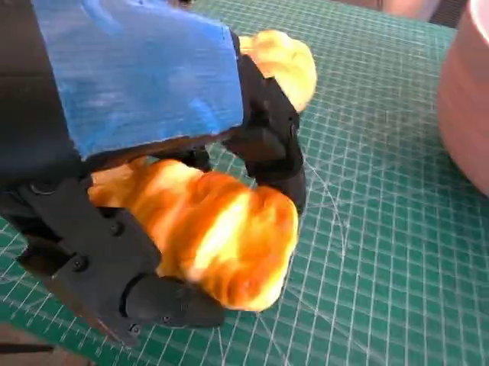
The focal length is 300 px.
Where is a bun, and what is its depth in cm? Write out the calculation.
Position in the image: (286, 65)
Edge pixels: (258, 32), (314, 91)
Span in the image = sqrt((314 - 258)^2 + (91 - 32)^2) = 81 px
True span: about 6.0 cm
Distance from the camera = focal length * true span / span in the image = 300 * 6.0 / 81 = 22.2 cm
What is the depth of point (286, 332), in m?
0.153
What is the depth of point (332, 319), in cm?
15.8
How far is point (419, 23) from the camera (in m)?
0.356
